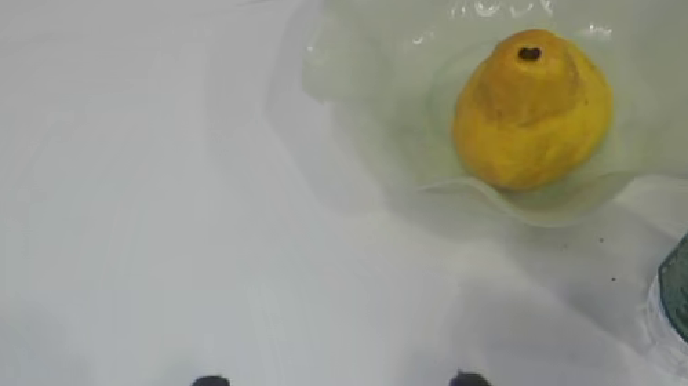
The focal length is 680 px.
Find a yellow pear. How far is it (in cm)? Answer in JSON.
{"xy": [531, 108], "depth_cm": 29.5}
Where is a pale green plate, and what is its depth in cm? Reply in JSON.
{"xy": [392, 47], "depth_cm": 38.9}
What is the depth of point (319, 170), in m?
0.372
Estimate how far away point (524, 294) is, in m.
0.323
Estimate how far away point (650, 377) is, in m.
0.297
